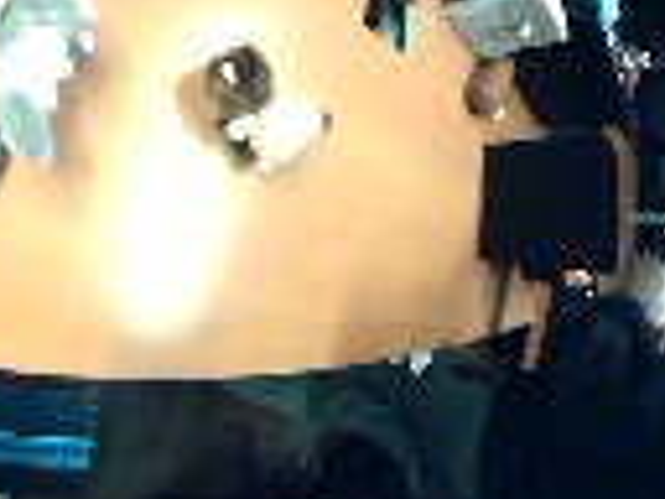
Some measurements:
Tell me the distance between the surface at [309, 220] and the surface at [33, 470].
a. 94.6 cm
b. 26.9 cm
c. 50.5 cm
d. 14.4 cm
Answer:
c.
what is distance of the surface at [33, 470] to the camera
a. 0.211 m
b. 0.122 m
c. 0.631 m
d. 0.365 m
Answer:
d.
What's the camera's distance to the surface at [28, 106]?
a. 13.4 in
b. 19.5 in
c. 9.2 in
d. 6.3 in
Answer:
c.
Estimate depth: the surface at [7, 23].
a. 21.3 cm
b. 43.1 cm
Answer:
a.
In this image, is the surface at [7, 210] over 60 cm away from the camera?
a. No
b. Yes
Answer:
a.
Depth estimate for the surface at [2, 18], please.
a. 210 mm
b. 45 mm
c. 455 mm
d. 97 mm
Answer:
a.
